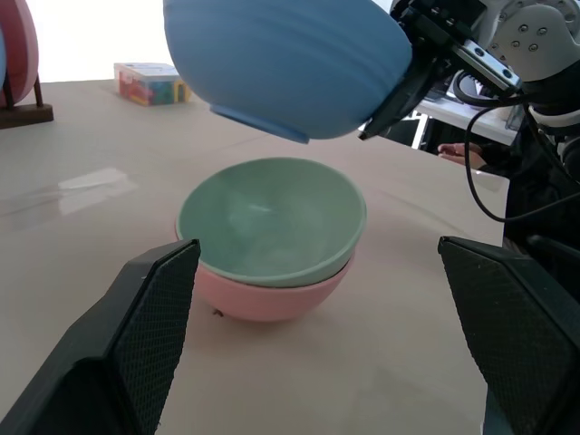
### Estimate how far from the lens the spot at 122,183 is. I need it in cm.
Around 39.6 centimetres.

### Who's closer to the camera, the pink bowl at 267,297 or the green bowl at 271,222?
The pink bowl.

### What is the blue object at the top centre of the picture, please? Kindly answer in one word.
Bowl

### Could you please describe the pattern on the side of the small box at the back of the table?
Multicoloured patches

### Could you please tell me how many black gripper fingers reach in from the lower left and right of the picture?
Two fingers

